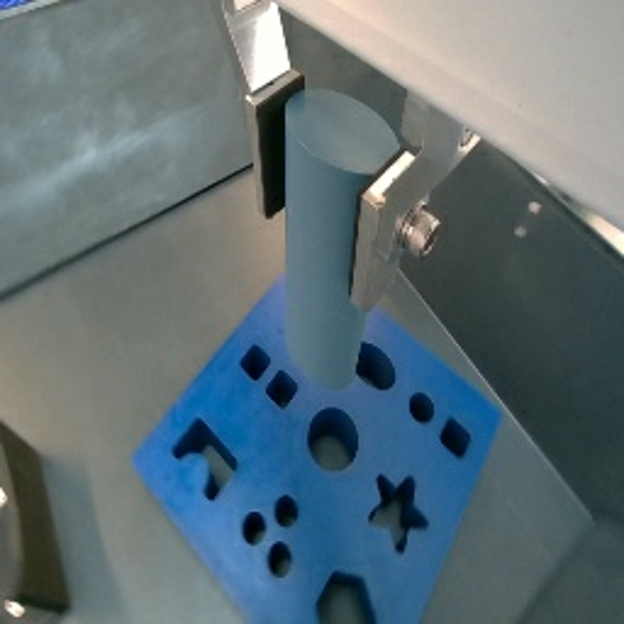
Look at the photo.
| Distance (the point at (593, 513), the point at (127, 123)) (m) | 0.60 |
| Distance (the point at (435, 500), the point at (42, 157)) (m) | 0.50 |
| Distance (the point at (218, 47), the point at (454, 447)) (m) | 0.47 |
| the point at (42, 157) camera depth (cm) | 44 |
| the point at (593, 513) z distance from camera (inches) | 14 |
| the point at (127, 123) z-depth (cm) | 48 |
